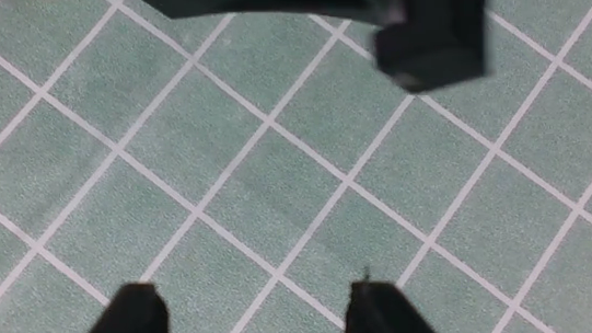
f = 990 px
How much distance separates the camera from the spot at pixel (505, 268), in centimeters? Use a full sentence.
The z-distance from the camera to the spot at pixel (505, 268) is 38.6 cm.
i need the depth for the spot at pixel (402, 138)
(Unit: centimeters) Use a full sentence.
In camera coordinates, the spot at pixel (402, 138) has a depth of 39.3 cm.
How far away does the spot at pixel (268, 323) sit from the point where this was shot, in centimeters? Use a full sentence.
As far as I can tell, the spot at pixel (268, 323) is 36.6 cm from the camera.
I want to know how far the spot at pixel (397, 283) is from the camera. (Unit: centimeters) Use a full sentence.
The depth of the spot at pixel (397, 283) is 37.8 cm.
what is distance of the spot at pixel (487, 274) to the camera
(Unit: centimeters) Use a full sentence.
Measured from the camera, the spot at pixel (487, 274) is 38.4 cm away.
